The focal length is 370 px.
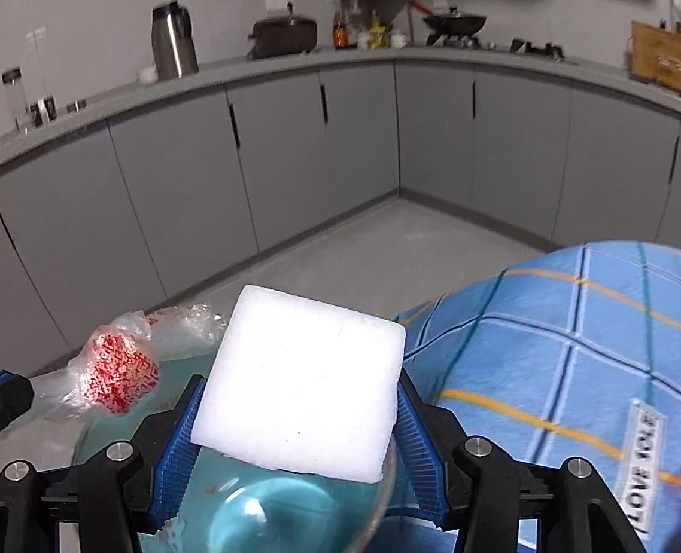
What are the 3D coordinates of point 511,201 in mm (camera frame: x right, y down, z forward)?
(726, -312, 1415)

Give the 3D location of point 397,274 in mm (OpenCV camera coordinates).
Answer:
(212, -9, 1377)

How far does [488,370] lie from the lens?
227 mm

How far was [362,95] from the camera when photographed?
1440 mm

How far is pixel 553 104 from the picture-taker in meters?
1.069

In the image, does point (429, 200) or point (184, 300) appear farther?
point (429, 200)

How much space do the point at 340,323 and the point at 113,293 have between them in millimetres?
1175

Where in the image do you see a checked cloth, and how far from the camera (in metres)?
[599, 348], 0.225 metres

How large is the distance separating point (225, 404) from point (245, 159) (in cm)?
121.7

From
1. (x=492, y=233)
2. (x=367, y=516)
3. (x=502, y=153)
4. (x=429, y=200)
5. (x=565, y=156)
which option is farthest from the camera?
(x=429, y=200)

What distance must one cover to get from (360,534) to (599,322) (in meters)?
0.238

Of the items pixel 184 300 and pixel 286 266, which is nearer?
pixel 184 300

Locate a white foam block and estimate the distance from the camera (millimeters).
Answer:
(304, 388), 105 millimeters

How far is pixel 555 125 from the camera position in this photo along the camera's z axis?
1.110 m

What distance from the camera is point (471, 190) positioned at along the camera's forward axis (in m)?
1.547

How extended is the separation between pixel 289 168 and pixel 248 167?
18.4 centimetres

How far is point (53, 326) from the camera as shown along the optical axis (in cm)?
90.8

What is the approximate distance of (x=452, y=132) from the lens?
1470mm

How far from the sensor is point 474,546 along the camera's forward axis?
0.157 ft
